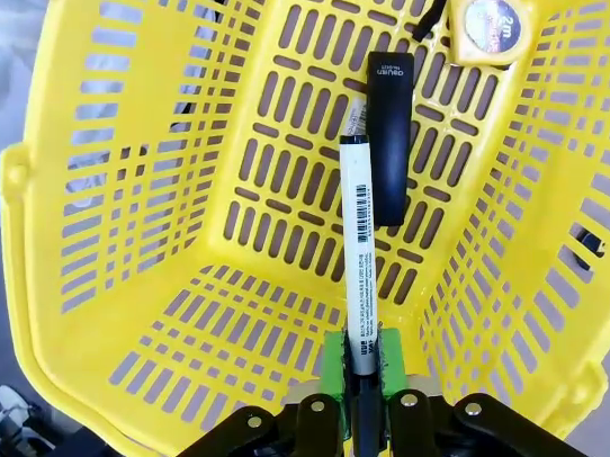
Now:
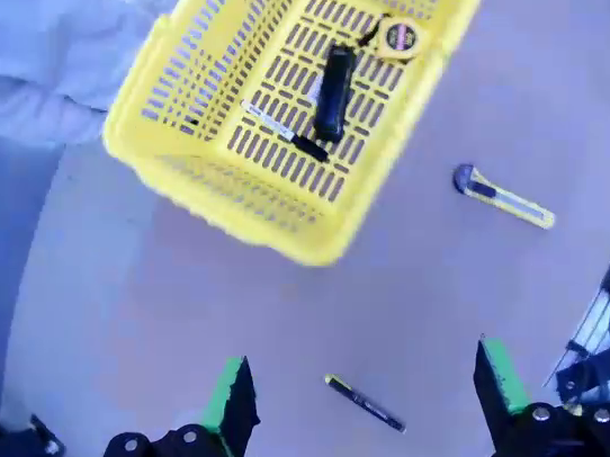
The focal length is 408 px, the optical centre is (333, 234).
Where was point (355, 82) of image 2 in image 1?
[417, 108]
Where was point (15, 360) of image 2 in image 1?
hidden
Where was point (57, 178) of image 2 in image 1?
hidden
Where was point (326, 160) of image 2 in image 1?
[385, 246]
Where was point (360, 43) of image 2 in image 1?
[417, 33]
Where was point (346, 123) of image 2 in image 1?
[410, 184]
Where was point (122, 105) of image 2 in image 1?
[23, 328]
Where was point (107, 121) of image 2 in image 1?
[16, 353]
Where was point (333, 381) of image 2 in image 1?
out of view
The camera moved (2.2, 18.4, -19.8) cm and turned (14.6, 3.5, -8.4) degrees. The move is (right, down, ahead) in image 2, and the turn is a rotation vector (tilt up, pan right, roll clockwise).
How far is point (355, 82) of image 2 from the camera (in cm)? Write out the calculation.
Match in image 1: (417, 108)
Lens distortion: too large to triangulate
Depth by eye ≈ 49.5 cm
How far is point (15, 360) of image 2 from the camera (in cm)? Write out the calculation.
Match in image 1: hidden, so can't triangulate
Depth by eye ≈ 159.9 cm
